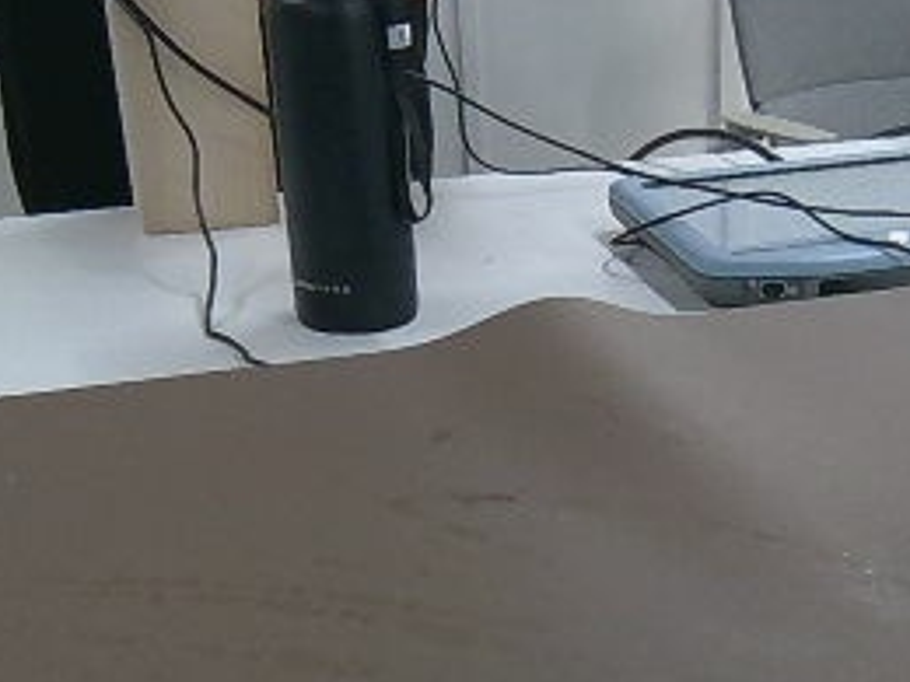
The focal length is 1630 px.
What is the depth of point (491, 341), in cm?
56.9
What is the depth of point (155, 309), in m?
0.96
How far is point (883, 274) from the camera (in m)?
0.95
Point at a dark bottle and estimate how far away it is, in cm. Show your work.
Position in the image: (334, 15)
Endpoints: (273, 117), (402, 113)
Span in pixels = sqrt((402 - 273)**2 + (117 - 113)**2) = 129 px
Physical span ~ 7.0 cm
Distance = focal length * physical span / span in pixels = 1630 * 7.0 / 129 = 88.4 cm
